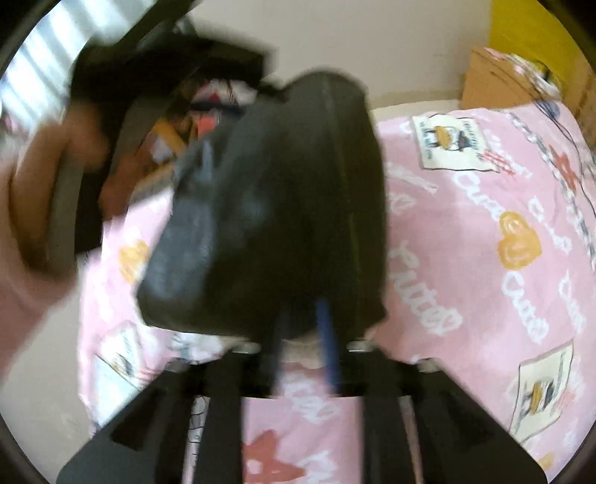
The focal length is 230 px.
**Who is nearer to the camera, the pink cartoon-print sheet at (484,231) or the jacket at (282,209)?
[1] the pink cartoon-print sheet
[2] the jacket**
2

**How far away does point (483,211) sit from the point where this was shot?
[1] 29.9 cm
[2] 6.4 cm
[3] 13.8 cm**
1

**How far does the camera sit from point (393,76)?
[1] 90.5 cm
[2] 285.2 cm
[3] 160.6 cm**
1

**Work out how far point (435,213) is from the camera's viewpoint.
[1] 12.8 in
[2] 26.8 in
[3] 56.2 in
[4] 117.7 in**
1

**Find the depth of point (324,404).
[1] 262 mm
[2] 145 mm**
1

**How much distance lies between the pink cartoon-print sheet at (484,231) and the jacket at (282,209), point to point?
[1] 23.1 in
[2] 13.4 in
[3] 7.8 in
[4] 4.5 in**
2

